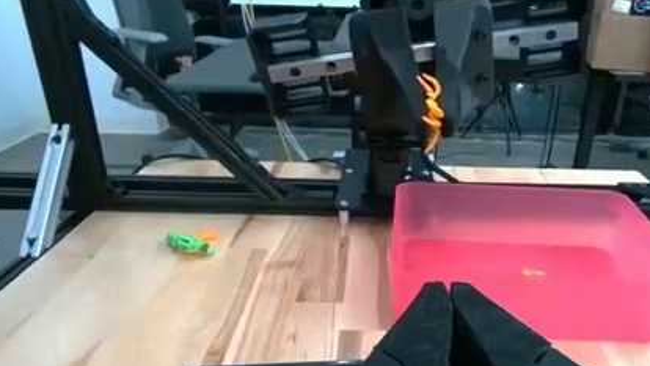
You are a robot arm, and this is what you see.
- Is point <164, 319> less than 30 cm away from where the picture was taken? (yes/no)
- No
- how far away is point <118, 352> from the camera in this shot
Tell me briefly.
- Looks like 42.3 cm.
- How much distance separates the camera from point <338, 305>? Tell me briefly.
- Approximately 46.8 cm.
